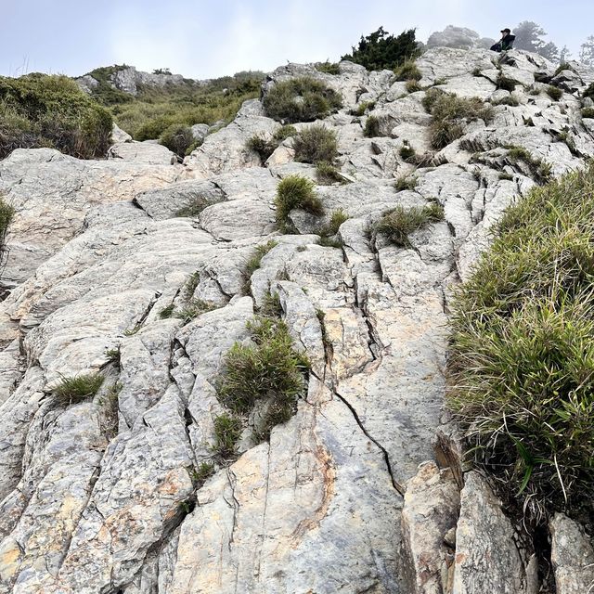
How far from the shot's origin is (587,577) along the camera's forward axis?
249cm

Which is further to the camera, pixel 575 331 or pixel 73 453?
pixel 73 453

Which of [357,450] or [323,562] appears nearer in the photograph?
[323,562]

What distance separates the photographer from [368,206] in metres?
10.1

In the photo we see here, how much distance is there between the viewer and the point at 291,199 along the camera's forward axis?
399 inches

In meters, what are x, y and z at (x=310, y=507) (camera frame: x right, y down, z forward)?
(0.15, 2.37, 4.16)

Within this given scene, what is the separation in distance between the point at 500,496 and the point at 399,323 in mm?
3364

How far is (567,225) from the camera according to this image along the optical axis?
484 centimetres

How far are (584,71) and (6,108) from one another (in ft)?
98.4

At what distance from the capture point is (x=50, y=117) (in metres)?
15.4

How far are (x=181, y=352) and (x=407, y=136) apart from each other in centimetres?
1418

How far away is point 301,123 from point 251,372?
53.3 ft

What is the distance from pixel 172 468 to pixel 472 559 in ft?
11.4

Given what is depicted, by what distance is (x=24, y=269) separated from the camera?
10.8 m

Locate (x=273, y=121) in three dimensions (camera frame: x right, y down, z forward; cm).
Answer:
(-120, -893, 1878)

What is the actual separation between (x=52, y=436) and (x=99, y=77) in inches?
2150

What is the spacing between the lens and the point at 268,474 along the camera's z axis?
177 inches

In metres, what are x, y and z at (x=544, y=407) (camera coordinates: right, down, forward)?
(2.02, 0.90, 3.01)

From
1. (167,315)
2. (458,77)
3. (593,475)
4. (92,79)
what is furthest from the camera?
(92,79)

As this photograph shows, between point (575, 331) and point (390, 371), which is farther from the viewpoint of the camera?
point (390, 371)

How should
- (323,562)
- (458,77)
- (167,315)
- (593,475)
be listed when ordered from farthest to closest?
1. (458,77)
2. (167,315)
3. (323,562)
4. (593,475)

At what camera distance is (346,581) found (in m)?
3.63

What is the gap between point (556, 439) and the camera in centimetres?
294
